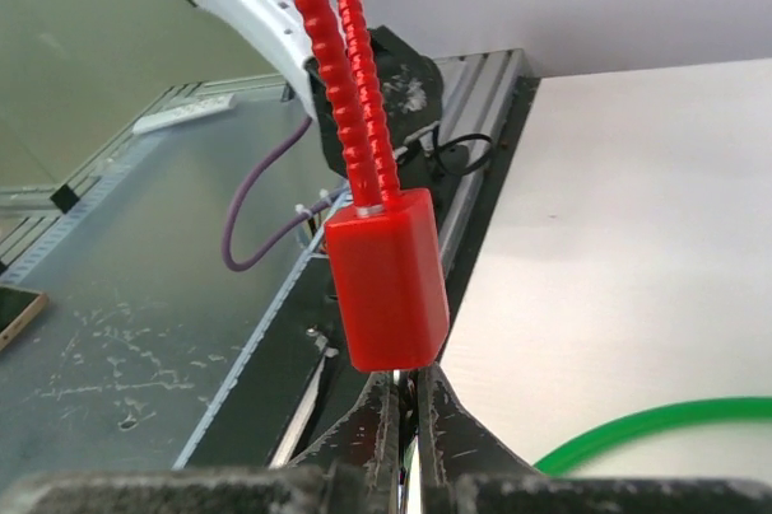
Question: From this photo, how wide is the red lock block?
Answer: 2.1 centimetres

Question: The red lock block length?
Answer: 2.9 centimetres

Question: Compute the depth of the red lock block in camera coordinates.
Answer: 9.3 centimetres

